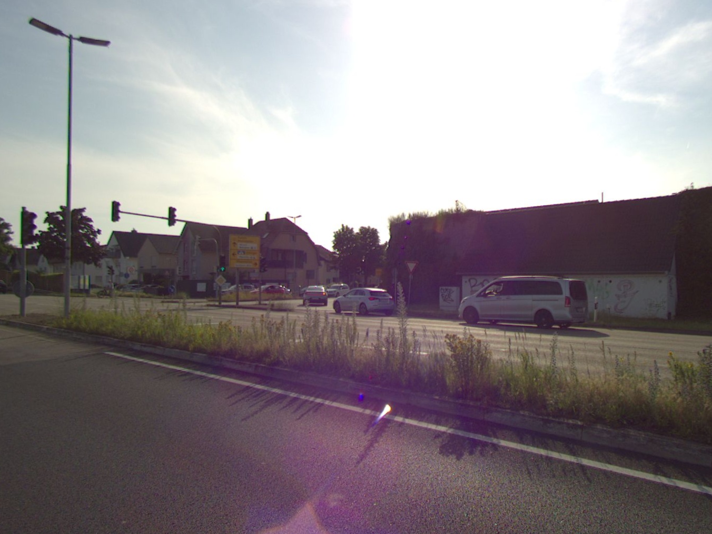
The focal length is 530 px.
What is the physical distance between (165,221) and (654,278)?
2824 centimetres

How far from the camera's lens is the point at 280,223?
75978 millimetres

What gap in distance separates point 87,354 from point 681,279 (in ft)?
88.6

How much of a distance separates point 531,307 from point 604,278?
33.7 ft

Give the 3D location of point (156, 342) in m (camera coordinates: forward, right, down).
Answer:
(10.92, -4.00, 1.48)

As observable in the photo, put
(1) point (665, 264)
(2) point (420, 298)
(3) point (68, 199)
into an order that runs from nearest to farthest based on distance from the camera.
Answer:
(3) point (68, 199)
(1) point (665, 264)
(2) point (420, 298)

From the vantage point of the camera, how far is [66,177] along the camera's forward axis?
15.9 meters

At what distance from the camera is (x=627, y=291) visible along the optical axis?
26049 mm

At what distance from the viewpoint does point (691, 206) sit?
26.2 meters

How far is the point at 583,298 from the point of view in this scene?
60.1 ft

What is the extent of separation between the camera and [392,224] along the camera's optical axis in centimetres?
4253

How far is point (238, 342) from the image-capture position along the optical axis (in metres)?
9.10

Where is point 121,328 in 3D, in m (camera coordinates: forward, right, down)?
(12.09, -5.19, 1.34)

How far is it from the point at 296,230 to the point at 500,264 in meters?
47.3

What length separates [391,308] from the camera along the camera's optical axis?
27048mm

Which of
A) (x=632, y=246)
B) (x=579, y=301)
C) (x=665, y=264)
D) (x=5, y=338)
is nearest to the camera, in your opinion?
(x=5, y=338)

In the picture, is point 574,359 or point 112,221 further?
point 112,221

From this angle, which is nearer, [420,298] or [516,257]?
[516,257]

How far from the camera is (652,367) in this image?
27.6ft

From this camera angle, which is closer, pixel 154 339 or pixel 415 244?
pixel 154 339

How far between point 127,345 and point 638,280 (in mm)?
23888

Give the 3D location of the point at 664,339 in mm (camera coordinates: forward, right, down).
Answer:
(15086, 9191, 2110)

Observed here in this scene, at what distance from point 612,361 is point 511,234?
956 inches
